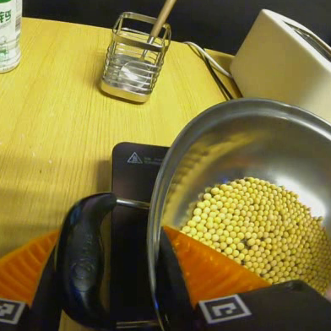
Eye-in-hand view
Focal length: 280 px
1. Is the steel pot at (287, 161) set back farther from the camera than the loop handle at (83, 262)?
yes
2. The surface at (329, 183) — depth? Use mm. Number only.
275
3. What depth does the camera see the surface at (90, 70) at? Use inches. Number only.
15.2
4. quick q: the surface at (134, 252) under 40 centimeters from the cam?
yes
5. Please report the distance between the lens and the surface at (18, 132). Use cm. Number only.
27.5
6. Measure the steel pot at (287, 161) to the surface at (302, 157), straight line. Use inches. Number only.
0.7
